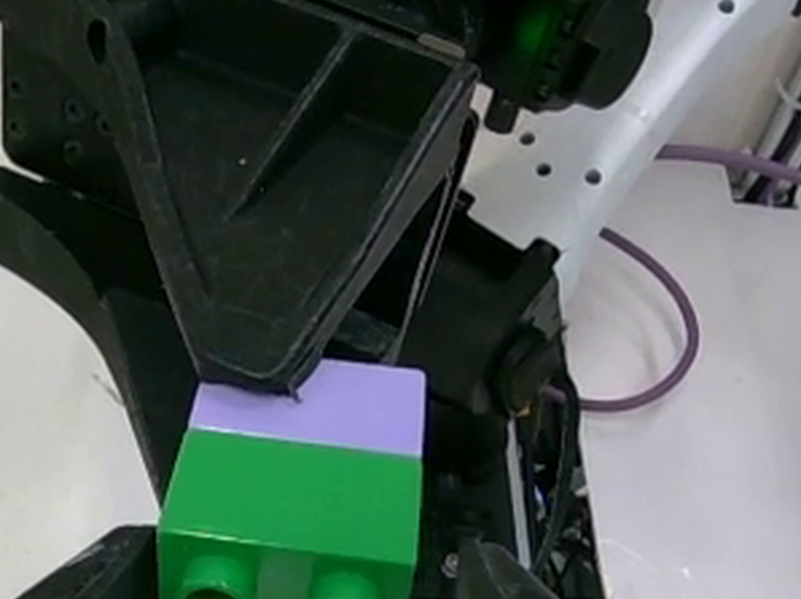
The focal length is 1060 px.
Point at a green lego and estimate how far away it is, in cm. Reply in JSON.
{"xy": [286, 538], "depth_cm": 12.7}
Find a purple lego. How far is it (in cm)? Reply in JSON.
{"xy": [353, 406], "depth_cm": 14.6}
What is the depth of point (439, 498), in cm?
54.9
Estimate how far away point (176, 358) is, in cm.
19.6
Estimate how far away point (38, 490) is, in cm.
54.2
